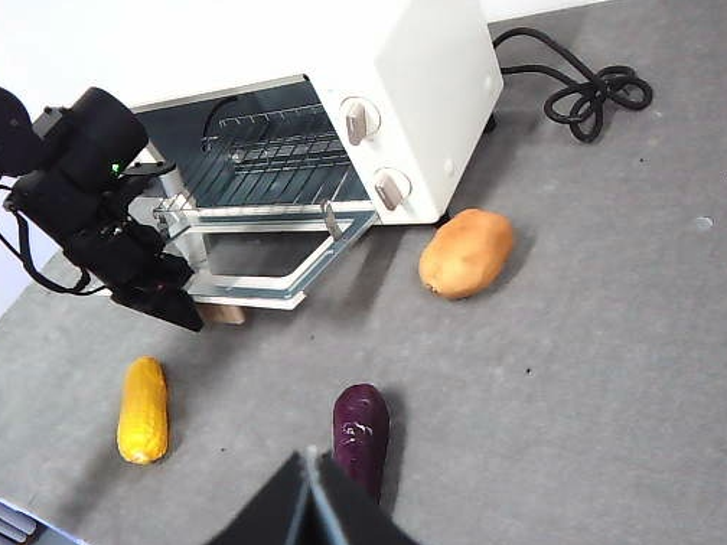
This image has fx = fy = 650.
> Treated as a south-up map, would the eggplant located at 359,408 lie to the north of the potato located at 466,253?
yes
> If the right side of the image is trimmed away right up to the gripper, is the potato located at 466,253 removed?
yes
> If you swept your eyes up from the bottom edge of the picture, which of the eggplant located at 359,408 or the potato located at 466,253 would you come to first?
the eggplant
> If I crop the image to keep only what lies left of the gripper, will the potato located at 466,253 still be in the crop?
no
